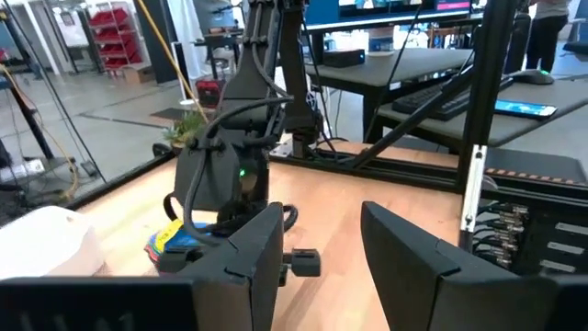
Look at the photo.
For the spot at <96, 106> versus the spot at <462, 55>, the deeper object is the spot at <96, 106>.
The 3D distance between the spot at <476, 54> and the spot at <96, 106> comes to 5599 millimeters.
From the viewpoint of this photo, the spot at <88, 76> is 5625 millimeters away.
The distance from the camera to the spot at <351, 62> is 1083 millimeters.
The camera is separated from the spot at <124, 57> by 5464 millimeters.
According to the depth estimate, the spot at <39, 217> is 484 millimeters from the camera.
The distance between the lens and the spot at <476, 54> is 468 millimeters.
